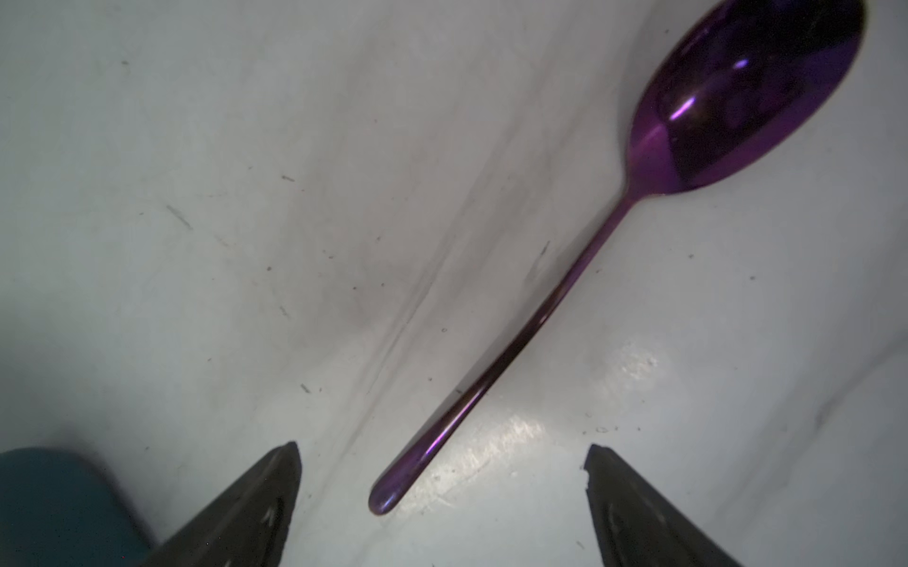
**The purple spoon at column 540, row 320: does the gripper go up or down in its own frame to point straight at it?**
Up.

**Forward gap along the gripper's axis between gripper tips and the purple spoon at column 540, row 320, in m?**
About 0.036 m.

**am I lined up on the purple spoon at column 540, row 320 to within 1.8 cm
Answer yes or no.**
No.

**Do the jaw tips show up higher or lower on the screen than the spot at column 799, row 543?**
Higher.

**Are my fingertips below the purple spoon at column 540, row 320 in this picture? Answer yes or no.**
Yes.

